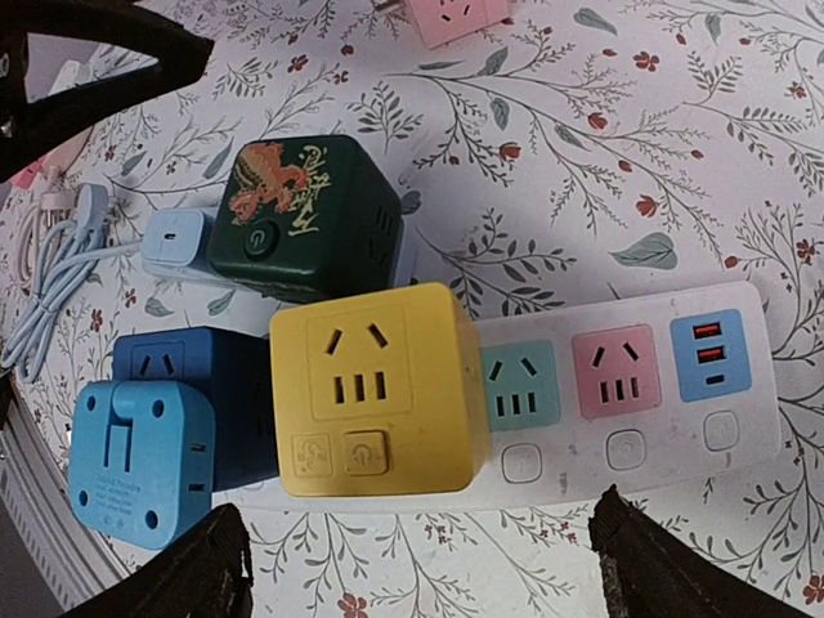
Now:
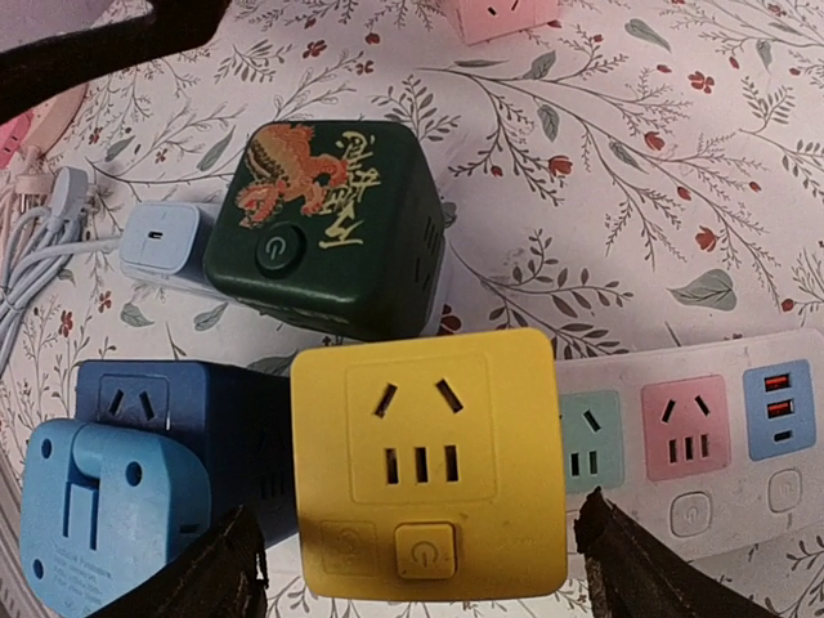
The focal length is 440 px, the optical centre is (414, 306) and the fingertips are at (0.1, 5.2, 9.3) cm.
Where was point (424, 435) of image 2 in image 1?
[361, 366]
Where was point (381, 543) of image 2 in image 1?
[333, 449]
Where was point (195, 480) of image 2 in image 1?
[203, 413]
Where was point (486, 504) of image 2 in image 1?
[406, 415]
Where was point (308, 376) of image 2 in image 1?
[281, 329]
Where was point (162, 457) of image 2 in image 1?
[179, 394]
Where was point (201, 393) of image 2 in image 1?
[208, 349]
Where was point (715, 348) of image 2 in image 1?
[641, 301]
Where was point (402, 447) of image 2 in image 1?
[346, 375]
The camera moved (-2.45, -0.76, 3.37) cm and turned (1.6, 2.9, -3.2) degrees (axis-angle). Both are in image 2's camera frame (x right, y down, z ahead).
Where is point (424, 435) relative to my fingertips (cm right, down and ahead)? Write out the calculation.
Match in image 1: (361, 366)
Lens distortion: small
With the camera's turn undone = (361, 366) rotated by (-1.6, -2.9, 3.2) degrees = (334, 375)
Shift in x = 334 - 424 = -90 px
Pixels from centre = 334 - 414 = -80 px
Depth = (focal length * move right - pixels from centre * move ahead) / shift = (440 * (-2.45) - (-80) * 3.37) / (-90) = (-1078 - (-269.6)) / (-90) = -808.4 / (-90) = 9.0 cm
Right of the camera = (x - centre x) * depth / focal length = (424 - 414) * 9.0 / 440 = 0.2 cm
Down from the camera = (y - centre y) * depth / focal length = (435 - 306) * 9.0 / 440 = 2.6 cm
Offset = (right, down, depth) - fingertips = (0.2, 2.6, 9.0) - (0.1, 5.2, 9.3) = (0.1, -2.6, -0.3) cm
Between the fingers? no
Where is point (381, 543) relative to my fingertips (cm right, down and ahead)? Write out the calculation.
Match in image 1: (333, 449)
Lens distortion: too large to triangulate
Estimated depth ~ 8.4 cm
Right of the camera ~ -0.7 cm
Down from the camera ~ 5.1 cm
Offset = (right, down, depth) - fingertips = (-0.7, 5.1, 8.4) - (0.1, 5.2, 9.3) = (-0.8, -0.1, -0.9) cm
Between the fingers? yes
